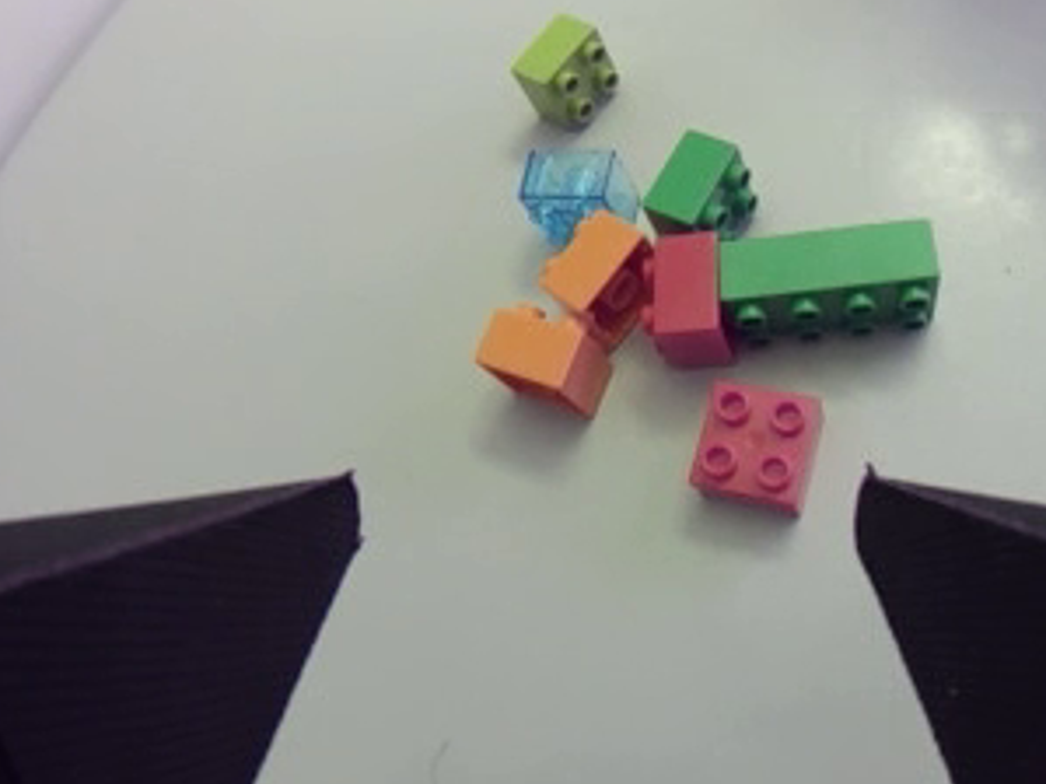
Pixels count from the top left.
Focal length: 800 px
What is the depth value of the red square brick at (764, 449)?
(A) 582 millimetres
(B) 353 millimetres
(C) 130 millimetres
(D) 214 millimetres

D

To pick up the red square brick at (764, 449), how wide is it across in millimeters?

32 millimetres

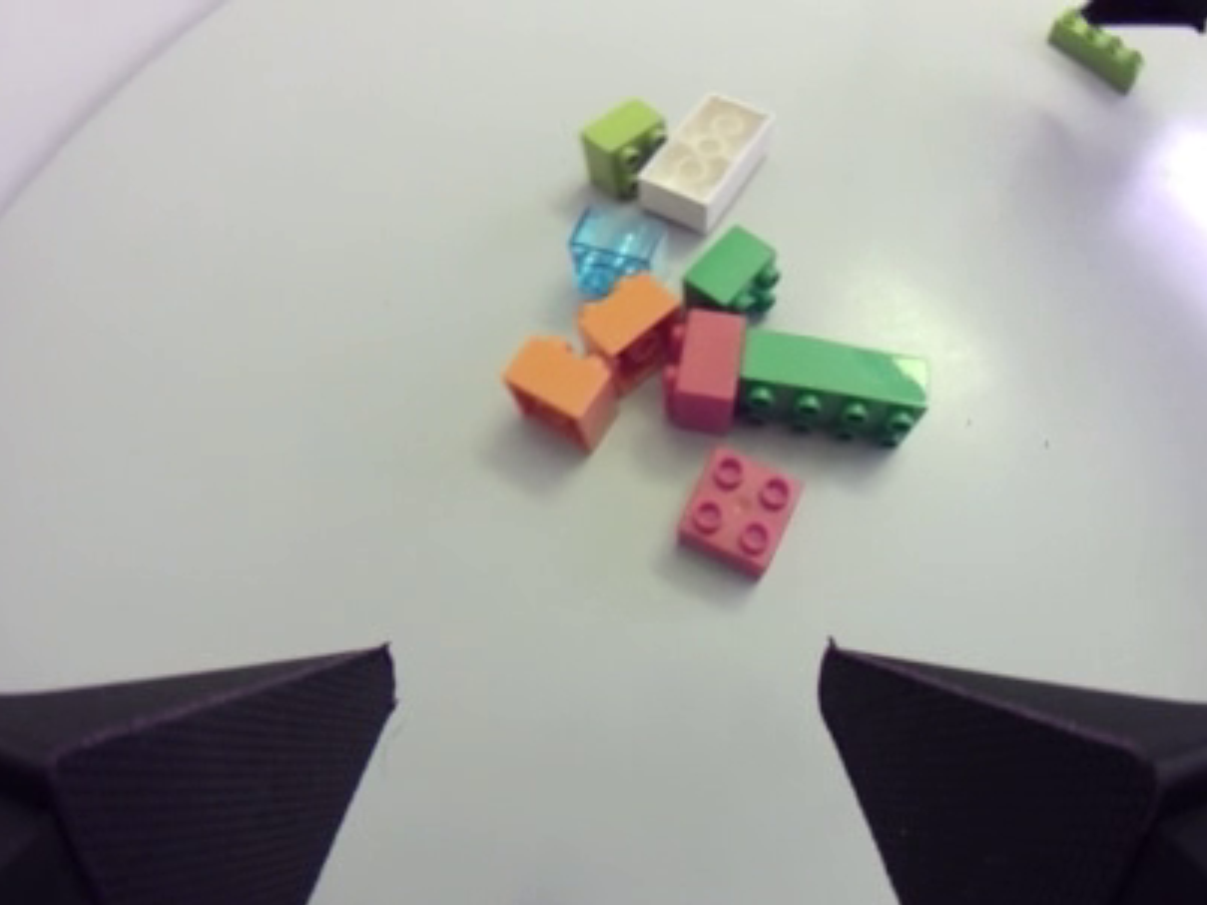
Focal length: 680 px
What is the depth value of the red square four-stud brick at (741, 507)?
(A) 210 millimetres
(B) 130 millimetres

A

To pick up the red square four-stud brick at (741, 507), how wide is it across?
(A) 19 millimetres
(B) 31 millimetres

B

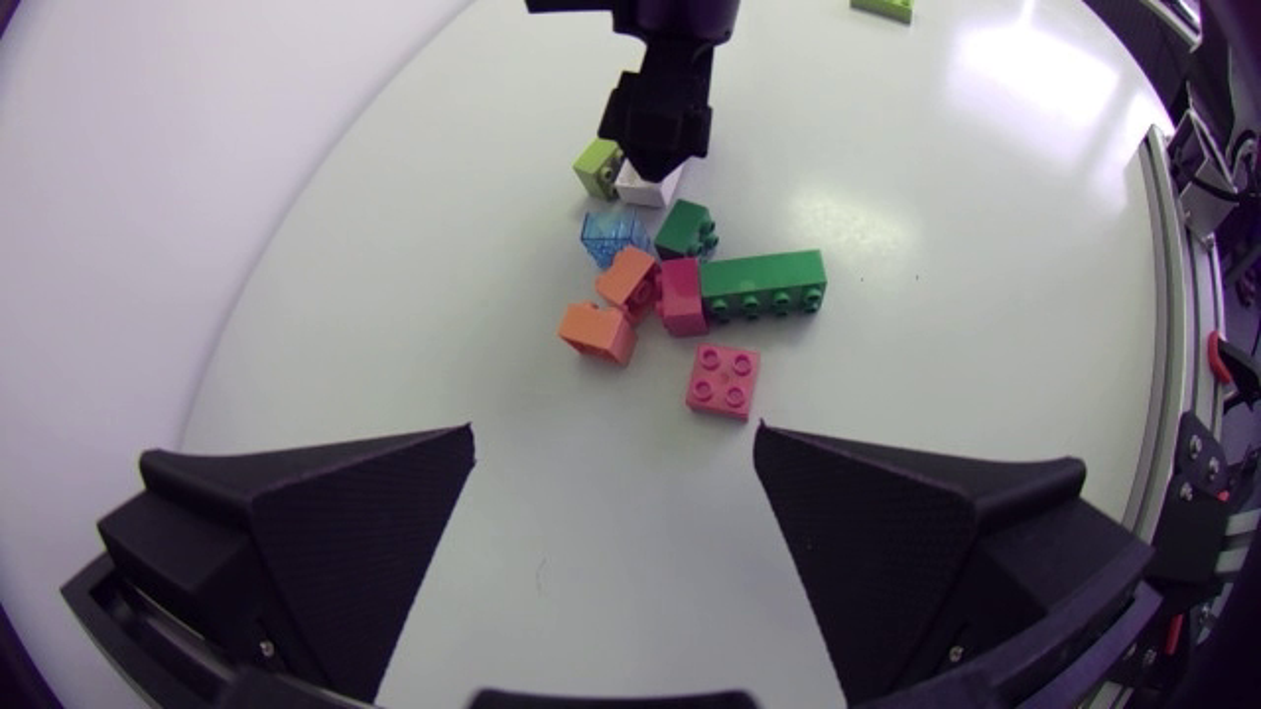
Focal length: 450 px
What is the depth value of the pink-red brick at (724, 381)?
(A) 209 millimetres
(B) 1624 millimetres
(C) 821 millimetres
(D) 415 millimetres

A

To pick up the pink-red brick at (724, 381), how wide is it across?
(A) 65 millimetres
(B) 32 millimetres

B

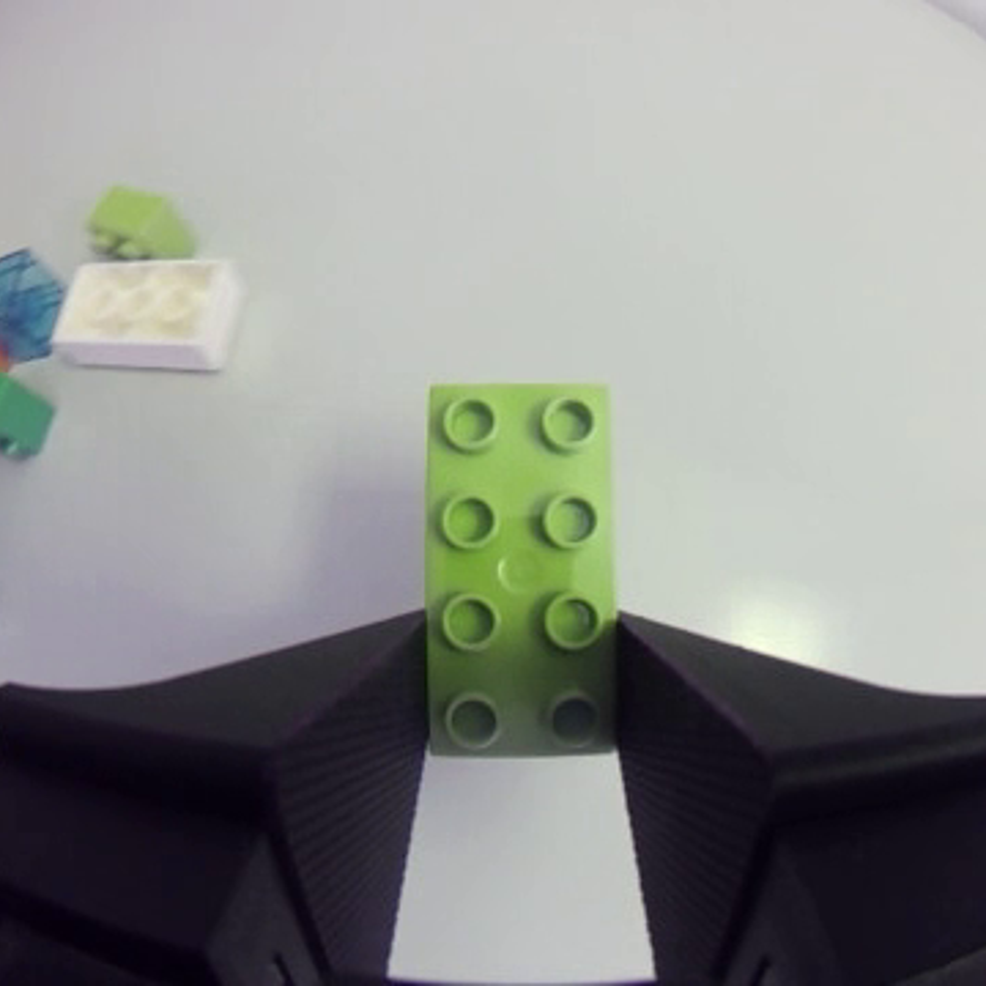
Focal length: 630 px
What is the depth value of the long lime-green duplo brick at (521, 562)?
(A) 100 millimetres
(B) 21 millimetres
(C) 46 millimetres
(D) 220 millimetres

A

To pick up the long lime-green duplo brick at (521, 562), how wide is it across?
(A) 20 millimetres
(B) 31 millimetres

B

